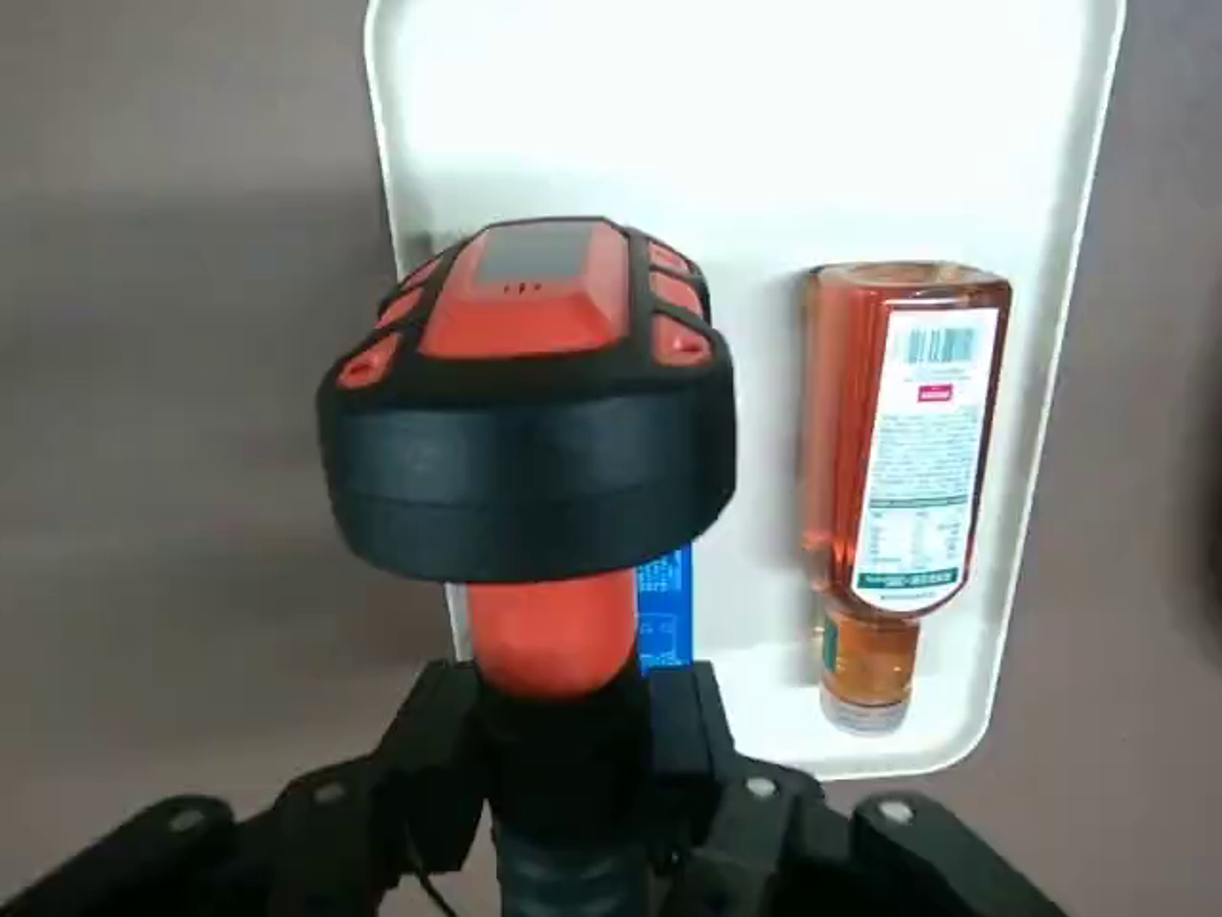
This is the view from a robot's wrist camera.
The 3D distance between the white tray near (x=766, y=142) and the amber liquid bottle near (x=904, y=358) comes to 9.8 cm.
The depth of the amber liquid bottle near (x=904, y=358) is 25.0 cm.
